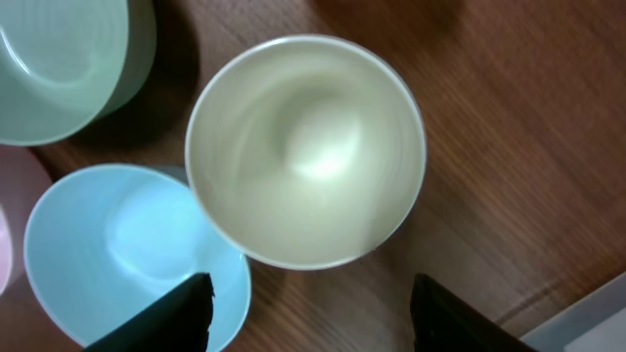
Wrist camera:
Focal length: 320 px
Would moving the gripper 20 cm in its pointing direction leave it still before the pink cup? Reply YES or NO.
=> NO
How far left or right of the fingertips is the pink cup, in centimetres?
=> 18.6 cm left
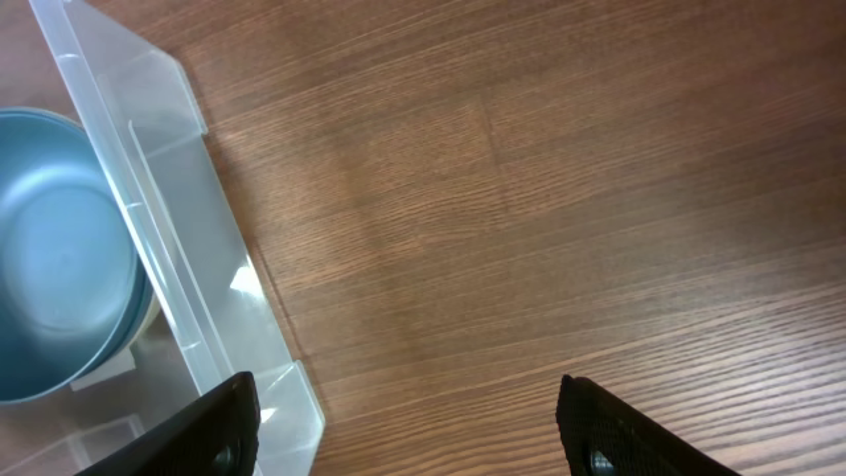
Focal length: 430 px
Would moving the gripper 8.9 cm in its pointing direction leave it still before the container at column 101, row 78? Reply YES or NO.
=> YES
How far left or right of the fingertips is the container at column 101, row 78, in centimetres?
=> 16.8 cm left
